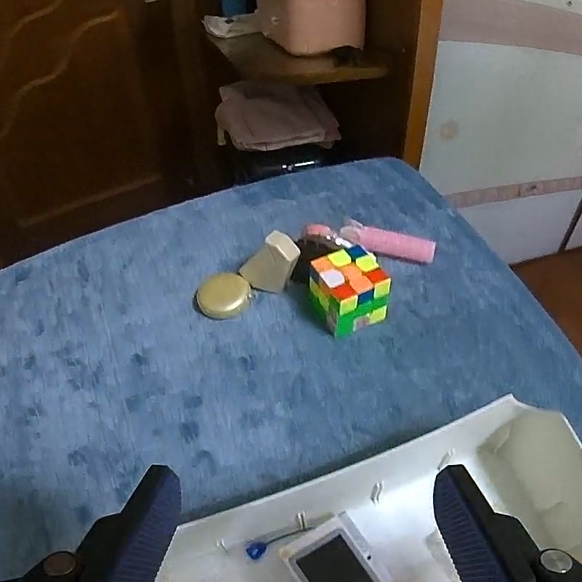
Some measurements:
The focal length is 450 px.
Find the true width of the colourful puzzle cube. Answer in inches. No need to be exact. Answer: 3 inches
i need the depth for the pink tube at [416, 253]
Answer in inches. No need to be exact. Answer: 17 inches
